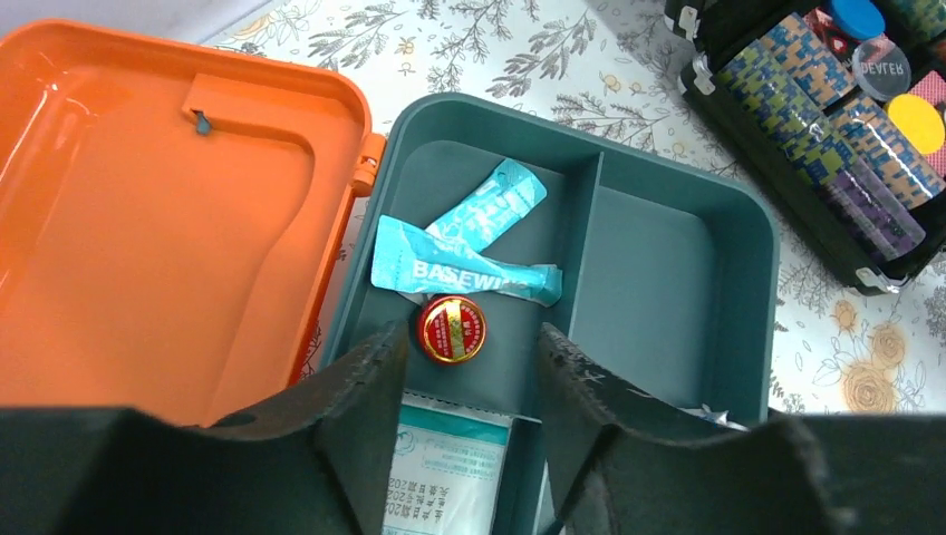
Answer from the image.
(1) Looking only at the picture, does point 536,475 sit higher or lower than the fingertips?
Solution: Lower
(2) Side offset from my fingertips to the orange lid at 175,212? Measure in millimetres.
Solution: Left 123mm
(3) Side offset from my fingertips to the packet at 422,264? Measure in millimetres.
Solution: Left 17mm
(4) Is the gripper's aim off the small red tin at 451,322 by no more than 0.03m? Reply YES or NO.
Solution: YES
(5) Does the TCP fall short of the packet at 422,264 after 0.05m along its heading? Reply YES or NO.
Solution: NO
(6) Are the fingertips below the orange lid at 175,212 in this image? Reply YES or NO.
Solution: YES
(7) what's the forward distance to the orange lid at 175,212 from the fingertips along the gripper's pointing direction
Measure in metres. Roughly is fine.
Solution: 0.07m
